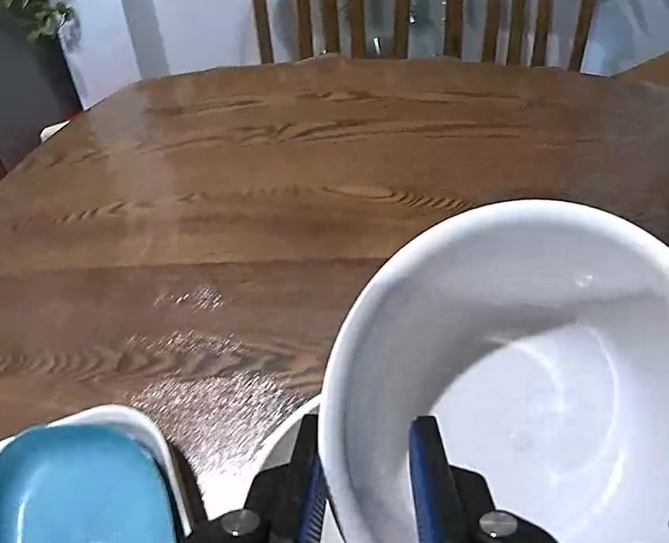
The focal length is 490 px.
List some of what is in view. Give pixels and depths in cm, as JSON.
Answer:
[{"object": "blue square plate", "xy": [73, 511], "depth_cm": 21.2}, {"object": "round wooden table", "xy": [296, 204], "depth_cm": 37.6}]

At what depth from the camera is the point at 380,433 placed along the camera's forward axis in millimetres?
124

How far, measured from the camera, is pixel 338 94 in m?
0.493

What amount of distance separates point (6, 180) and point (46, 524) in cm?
41.2

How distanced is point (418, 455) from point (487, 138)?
0.388m

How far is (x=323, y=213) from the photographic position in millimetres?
368

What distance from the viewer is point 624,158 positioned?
0.406 meters

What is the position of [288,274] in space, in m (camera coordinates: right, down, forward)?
(-0.031, 0.002, 0.329)

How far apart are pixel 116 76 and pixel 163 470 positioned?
131.9 cm

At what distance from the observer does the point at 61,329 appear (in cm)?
31.2

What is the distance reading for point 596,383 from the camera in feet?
0.453

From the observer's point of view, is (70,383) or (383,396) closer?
(383,396)

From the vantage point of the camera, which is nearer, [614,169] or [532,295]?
[532,295]

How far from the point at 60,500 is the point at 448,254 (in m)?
0.241

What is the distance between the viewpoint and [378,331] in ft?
0.400

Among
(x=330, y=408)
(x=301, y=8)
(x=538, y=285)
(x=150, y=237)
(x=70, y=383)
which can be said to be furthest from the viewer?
(x=301, y=8)

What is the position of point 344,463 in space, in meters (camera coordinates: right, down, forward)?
(0.002, 0.043, 0.103)

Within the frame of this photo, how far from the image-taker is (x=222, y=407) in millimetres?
266
